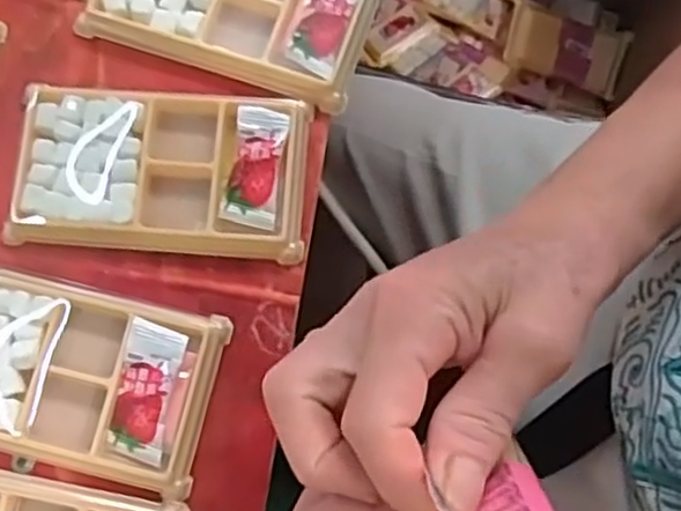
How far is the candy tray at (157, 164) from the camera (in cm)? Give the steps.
Edges: (15, 170), (304, 187)
Real size ~ 13.6 cm
Size in pixels = sqrt((304 - 15)**2 + (187 - 170)**2) = 289 px
Focal length ~ 780 px
Distance from the camera = focal length * real size / size in pixels = 780 * 13.6 / 289 = 36.7 cm
